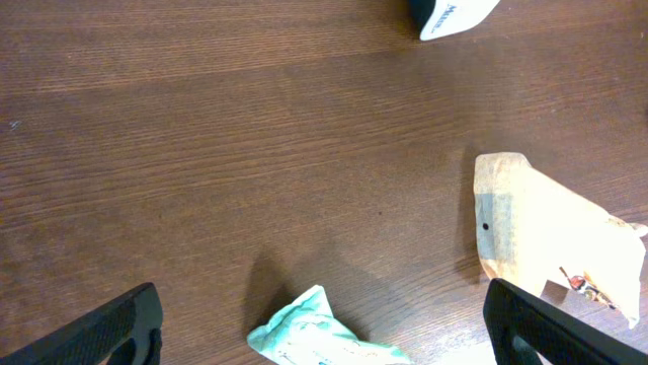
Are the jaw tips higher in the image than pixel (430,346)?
yes

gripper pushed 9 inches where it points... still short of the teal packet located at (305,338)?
no

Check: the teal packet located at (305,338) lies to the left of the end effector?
yes

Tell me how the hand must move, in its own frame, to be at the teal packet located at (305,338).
left by 0.6 inches, down by 6.0 inches, forward by 4.3 inches

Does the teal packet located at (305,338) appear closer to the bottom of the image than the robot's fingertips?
yes

